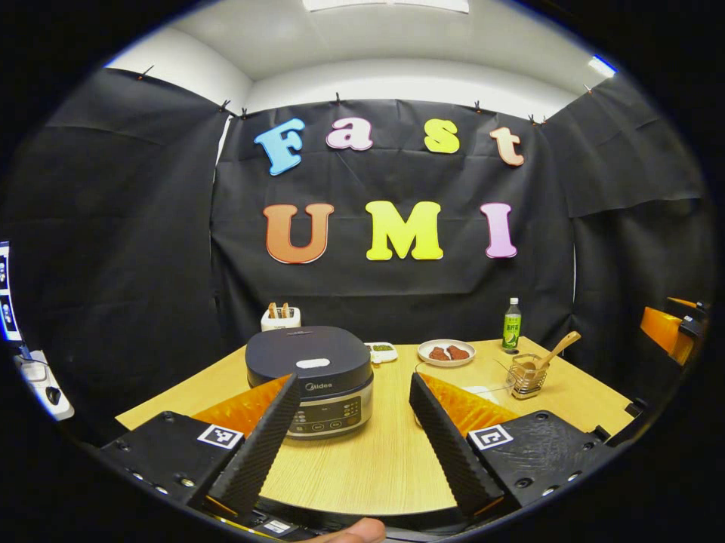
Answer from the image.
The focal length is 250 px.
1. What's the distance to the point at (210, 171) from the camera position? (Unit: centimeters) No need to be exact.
96 centimeters or so.
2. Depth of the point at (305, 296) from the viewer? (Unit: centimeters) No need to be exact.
Roughly 102 centimeters.
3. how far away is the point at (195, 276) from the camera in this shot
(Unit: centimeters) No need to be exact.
Around 93 centimeters.
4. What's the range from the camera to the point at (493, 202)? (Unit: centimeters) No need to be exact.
About 100 centimeters from the camera.
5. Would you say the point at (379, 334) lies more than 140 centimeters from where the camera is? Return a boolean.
False
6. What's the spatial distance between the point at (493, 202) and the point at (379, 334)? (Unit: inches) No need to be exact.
Roughly 35 inches in a straight line.
